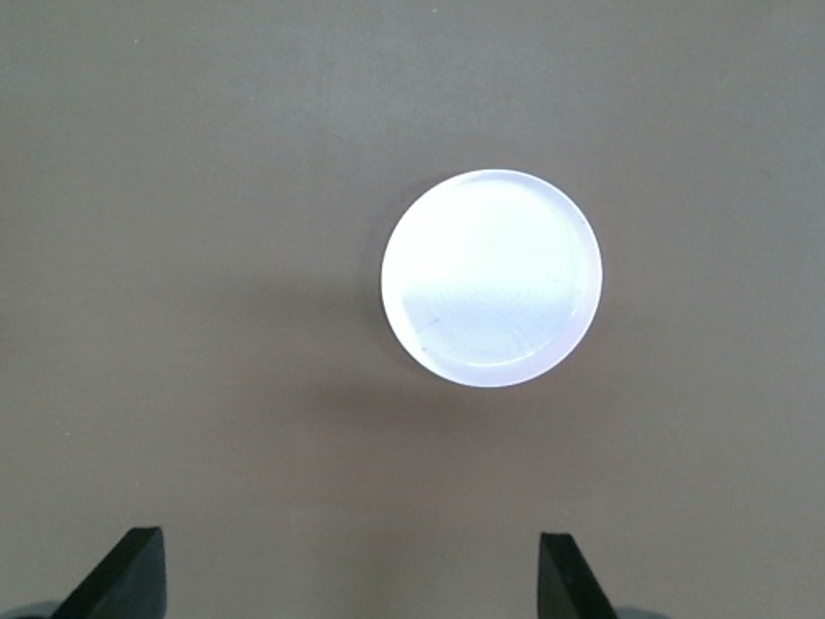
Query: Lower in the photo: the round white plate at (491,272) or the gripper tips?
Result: the gripper tips
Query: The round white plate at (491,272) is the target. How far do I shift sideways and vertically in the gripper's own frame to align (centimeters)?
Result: right: 9.2 and up: 5.2
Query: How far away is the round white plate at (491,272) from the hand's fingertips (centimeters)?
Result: 40.0
